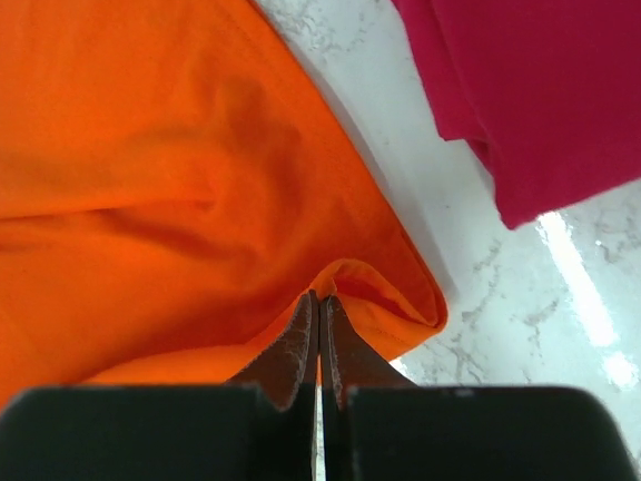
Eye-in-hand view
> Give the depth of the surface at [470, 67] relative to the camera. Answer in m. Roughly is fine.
Close to 0.14 meters.
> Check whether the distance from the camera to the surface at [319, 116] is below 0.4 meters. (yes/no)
Yes
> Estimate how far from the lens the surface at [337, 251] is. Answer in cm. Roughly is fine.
20 centimeters from the camera.
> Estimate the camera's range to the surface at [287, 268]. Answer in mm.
211 millimeters, roughly.
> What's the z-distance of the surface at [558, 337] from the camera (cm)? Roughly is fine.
Roughly 19 centimeters.
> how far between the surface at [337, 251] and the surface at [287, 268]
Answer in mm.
About 27 millimeters.
